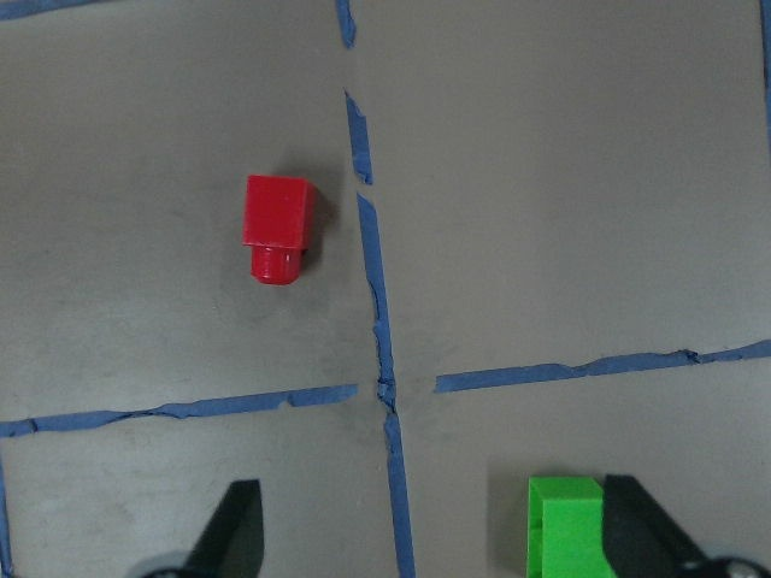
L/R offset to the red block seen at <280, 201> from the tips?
I'd say 6.8 centimeters to the left.
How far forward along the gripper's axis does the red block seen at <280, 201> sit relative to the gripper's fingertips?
14.1 centimeters ahead.
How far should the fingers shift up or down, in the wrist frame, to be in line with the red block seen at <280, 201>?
The red block seen at <280, 201> is 8.8 centimeters up.
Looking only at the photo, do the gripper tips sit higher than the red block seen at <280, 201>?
No.
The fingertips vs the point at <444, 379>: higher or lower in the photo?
In the photo, the fingertips appear lower than the point at <444, 379>.
